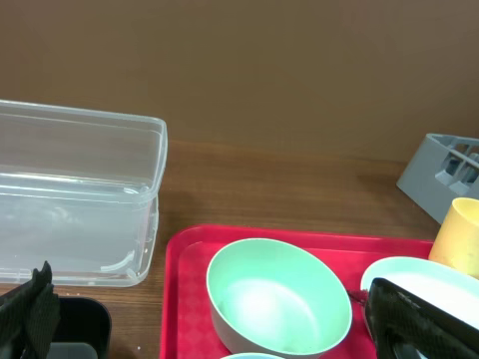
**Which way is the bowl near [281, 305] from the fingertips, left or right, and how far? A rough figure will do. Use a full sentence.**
The lateral move that lines the hand up with the bowl near [281, 305] is 7 cm right.

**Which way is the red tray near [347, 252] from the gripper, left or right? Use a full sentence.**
For alignment with the red tray near [347, 252], the direction of travel is right.

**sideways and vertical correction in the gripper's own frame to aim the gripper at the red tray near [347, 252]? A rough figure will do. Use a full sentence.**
To center the red tray near [347, 252] on the tool axis, the gripper moves 17 cm right and 18 cm down.

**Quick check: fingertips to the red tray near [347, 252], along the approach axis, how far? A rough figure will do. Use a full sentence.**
Along the gripper's pointing direction, the red tray near [347, 252] lies ahead of the fingertips by 25 cm.

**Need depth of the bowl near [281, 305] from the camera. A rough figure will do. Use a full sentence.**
The distance between the lens and the bowl near [281, 305] is 31 cm.

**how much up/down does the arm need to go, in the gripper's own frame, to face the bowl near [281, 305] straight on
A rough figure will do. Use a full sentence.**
The up/down offset of the bowl near [281, 305] from the tool axis, in the gripper's frame, is 17 cm down.

